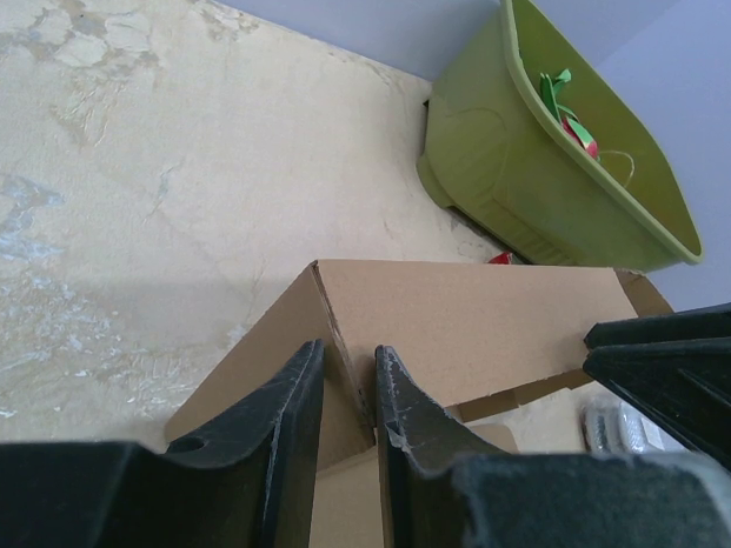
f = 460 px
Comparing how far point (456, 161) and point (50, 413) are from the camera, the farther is point (456, 161).
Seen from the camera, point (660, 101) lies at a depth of 28.3 in.
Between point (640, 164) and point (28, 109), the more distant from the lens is point (640, 164).
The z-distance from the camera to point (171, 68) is 15.5 in.
